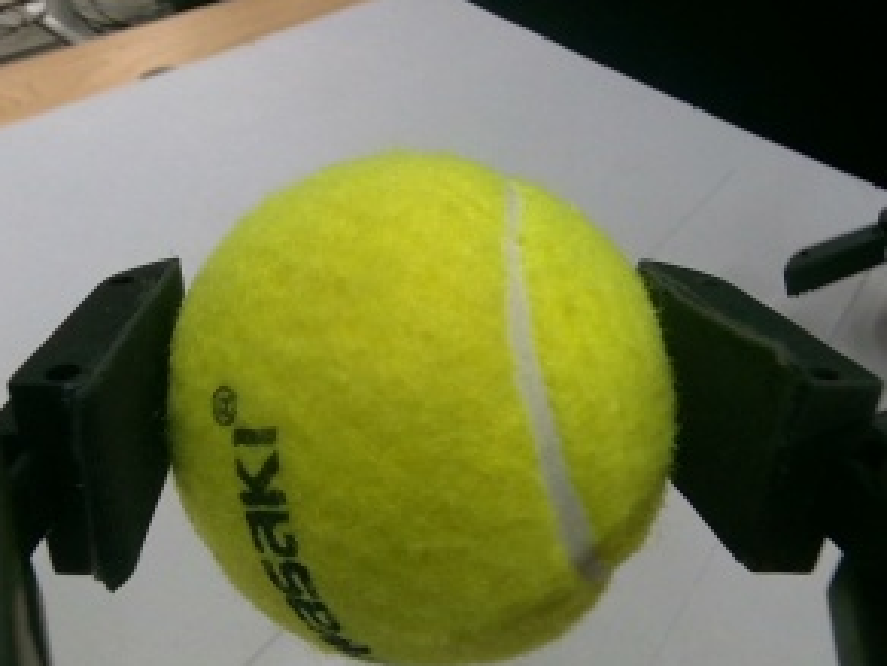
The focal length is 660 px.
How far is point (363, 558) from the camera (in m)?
0.063
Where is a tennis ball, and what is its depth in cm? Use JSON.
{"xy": [420, 399], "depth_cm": 6.0}
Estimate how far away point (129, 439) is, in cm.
8.0
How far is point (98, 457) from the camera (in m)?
0.074
